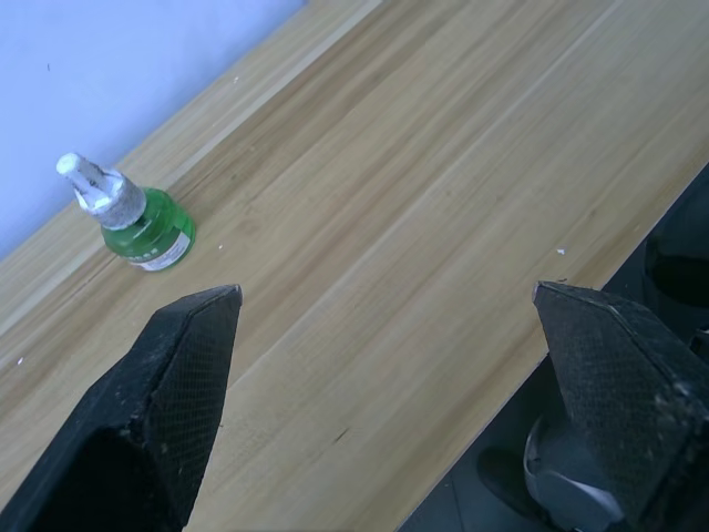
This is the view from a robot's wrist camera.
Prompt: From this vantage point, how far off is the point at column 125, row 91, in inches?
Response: The point at column 125, row 91 sits about 12.6 in away.

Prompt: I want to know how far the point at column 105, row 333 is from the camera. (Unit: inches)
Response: Depth: 11.0 in.

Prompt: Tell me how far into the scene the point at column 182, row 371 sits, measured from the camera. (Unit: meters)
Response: Depth: 0.068 m.

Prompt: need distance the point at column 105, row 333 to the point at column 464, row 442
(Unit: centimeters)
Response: Close to 23.1 cm.

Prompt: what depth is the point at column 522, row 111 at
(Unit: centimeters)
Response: Roughly 27.8 cm from the viewpoint.

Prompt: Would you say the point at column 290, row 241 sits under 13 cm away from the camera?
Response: no

